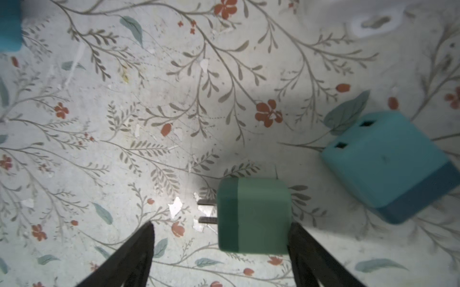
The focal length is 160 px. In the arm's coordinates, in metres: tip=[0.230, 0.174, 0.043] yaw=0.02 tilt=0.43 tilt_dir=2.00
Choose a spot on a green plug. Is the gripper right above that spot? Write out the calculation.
Green plug: at (254, 216)
Spot straight below the gripper: (221, 225)
Offset right in the picture ≈ 0.020 m
Offset up in the picture ≈ 0.008 m
Picture right, in the arm's axes = (cos(yaw), sin(yaw)) = (cos(0.02), sin(0.02)) = (1.000, 0.020)
Picture up, in the arm's axes = (-sin(yaw), cos(yaw)) = (-0.020, 1.000)
Move = offset right × picture right + offset up × picture up = 0.020 × (1.000, 0.020) + 0.008 × (-0.020, 1.000) = (0.020, 0.008) m
Target = tip + move = (0.230, 0.174) + (0.020, 0.008) = (0.250, 0.182) m
Distance to move = √(0.020² + 0.008²) = 0.022 m
Lined up (within 0.02 m)? 0.022 ≥ 0.02, so no
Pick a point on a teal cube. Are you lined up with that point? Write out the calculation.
Teal cube: at (388, 164)
Spot straight below the gripper: (221, 225)
Offset right in the picture ≈ 0.088 m
Offset up in the picture ≈ 0.039 m
Picture right, in the arm's axes = (cos(yaw), sin(yaw)) = (cos(0.02), sin(0.02)) = (1.000, 0.020)
Picture up, in the arm's axes = (-sin(yaw), cos(yaw)) = (-0.020, 1.000)
Move = offset right × picture right + offset up × picture up = 0.088 × (1.000, 0.020) + 0.039 × (-0.020, 1.000) = (0.087, 0.041) m
Target = tip + move = (0.230, 0.174) + (0.087, 0.041) = (0.317, 0.215) m
Distance to move = √(0.087² + 0.041²) = 0.096 m
Lined up (within 0.02 m)? 0.096 ≥ 0.02, so no
